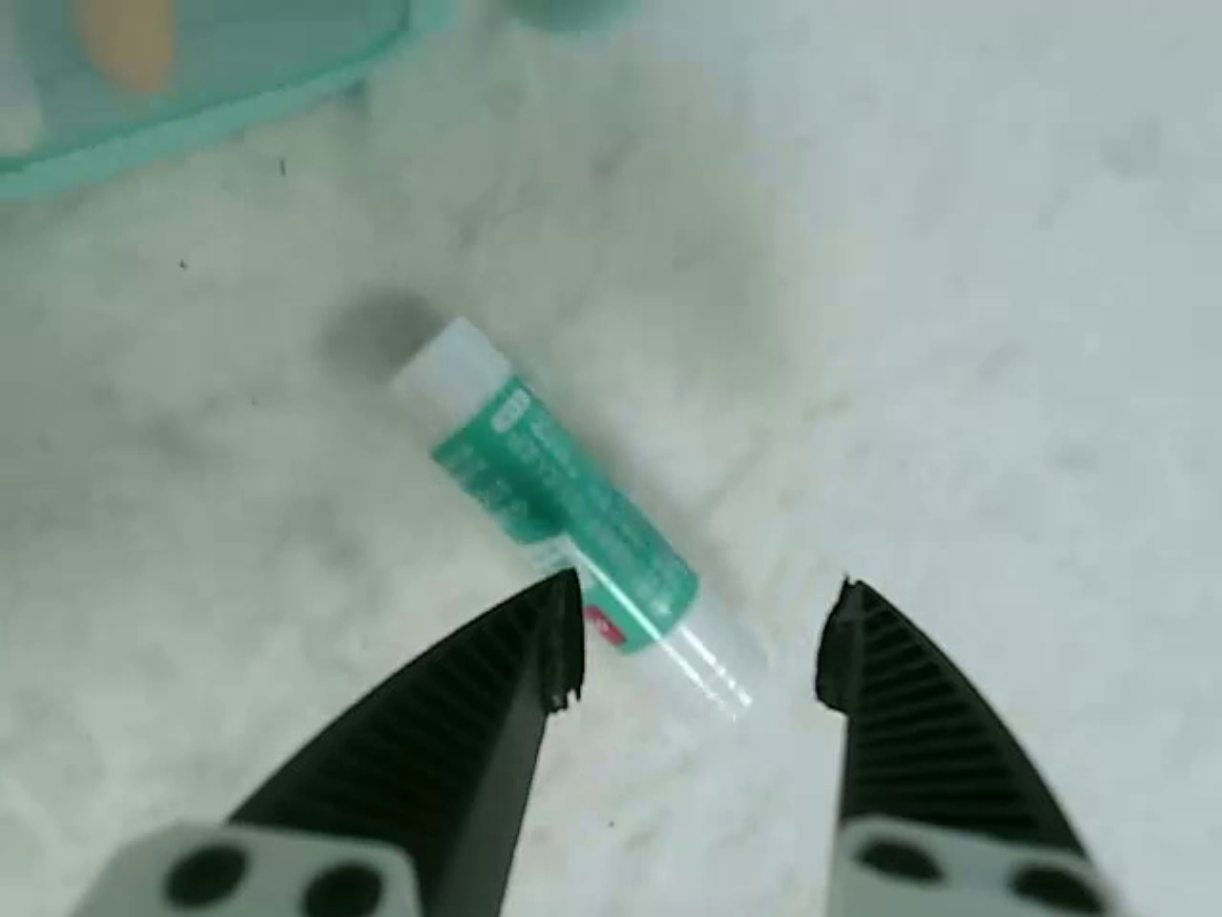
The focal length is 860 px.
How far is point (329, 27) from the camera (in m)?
0.138
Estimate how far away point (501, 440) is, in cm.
14.0
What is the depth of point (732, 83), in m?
0.152
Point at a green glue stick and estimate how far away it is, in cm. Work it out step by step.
Pixel: (499, 440)
Edges: (537, 571), (621, 496)
Apparent size = √((621 - 537)² + (571 - 496)²) = 113 px
True size ≈ 2.0 cm
Depth = focal length × true size / apparent size = 860 × 2.0 / 113 = 15.2 cm
